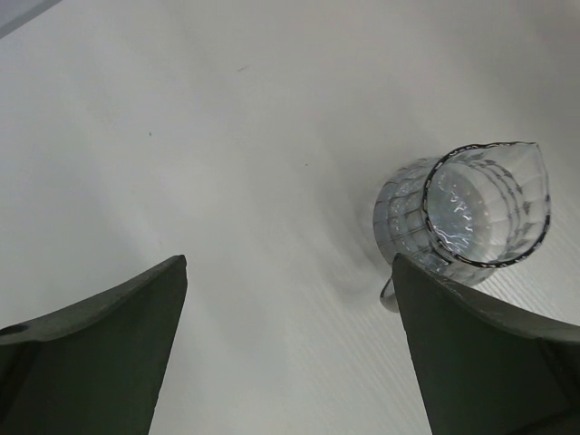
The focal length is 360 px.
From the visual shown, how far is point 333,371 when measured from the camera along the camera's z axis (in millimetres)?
288

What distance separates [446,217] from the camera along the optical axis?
303mm

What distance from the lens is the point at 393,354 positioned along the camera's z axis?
288 mm

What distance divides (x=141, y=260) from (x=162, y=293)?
0.21 metres

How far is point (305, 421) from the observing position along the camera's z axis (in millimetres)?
283

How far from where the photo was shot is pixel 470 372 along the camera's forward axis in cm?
8.5

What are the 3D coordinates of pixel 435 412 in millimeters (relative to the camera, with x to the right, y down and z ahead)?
(43, 58, 106)

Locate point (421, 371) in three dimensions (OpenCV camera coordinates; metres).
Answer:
(0.043, 0.050, 0.117)

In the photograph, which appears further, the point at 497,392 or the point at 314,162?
the point at 314,162

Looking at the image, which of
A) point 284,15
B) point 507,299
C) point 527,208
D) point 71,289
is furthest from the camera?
point 284,15

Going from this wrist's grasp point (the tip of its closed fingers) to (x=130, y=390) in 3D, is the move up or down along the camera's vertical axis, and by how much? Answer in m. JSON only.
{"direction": "down", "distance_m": 0.030}

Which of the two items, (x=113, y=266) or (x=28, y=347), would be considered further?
(x=113, y=266)

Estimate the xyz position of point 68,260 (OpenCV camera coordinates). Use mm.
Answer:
(-202, 36, 315)

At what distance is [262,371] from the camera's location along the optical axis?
29.1cm

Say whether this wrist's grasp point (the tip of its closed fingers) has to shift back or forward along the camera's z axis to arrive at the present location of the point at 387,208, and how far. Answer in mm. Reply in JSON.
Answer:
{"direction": "forward", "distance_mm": 124}

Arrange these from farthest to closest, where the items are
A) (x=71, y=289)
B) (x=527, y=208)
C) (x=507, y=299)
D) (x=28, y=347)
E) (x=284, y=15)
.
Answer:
1. (x=284, y=15)
2. (x=71, y=289)
3. (x=507, y=299)
4. (x=527, y=208)
5. (x=28, y=347)

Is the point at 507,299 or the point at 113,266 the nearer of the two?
the point at 507,299

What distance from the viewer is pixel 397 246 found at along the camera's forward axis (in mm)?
264

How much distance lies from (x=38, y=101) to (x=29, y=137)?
0.123 feet

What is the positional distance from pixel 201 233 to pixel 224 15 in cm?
21.6

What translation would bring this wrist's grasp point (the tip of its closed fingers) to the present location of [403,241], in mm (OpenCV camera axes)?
(81, -3, 104)

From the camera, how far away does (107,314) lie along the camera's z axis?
0.09 m

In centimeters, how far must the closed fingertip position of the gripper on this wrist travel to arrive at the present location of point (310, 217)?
16.2

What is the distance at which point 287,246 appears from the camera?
30.7cm

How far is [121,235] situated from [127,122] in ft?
0.35

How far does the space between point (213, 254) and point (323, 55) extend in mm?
211

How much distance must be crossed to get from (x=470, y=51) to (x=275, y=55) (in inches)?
7.20
